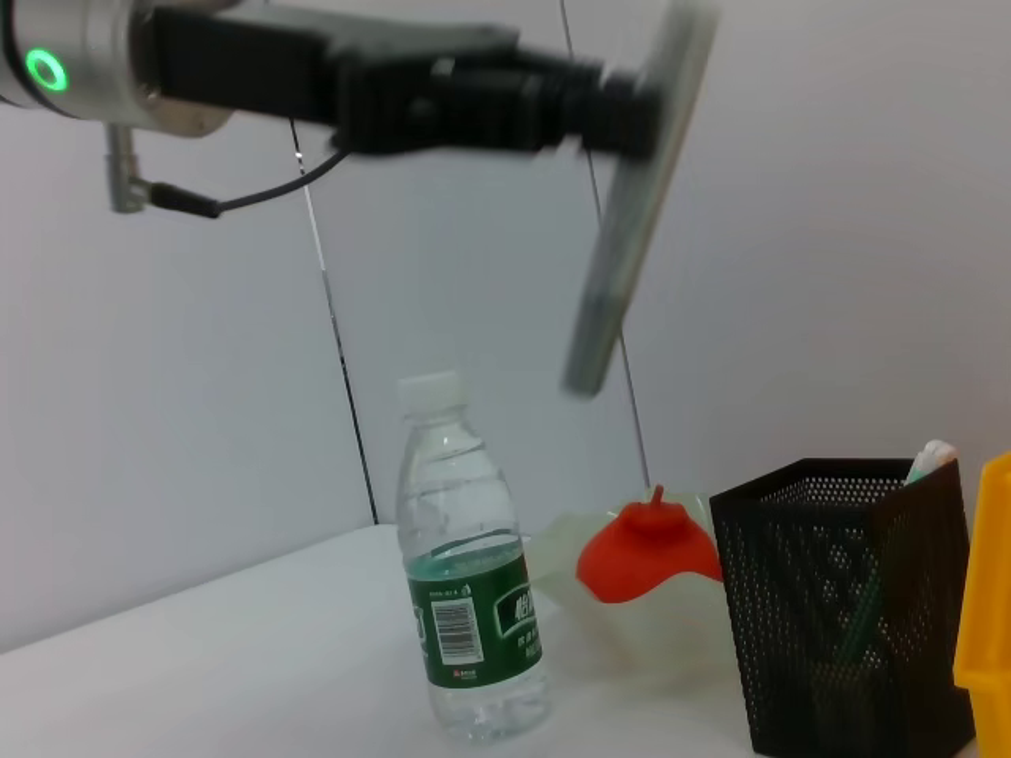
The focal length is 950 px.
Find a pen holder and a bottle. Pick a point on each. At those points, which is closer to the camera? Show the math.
Pen holder: at (844, 561), depth ≈ 35.1 cm
Bottle: at (462, 544), depth ≈ 45.6 cm
Compare the depths: 35.1 < 45.6
Closer to the camera: pen holder
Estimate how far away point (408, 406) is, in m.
0.469
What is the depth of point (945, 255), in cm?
52.7
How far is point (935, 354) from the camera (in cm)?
54.1
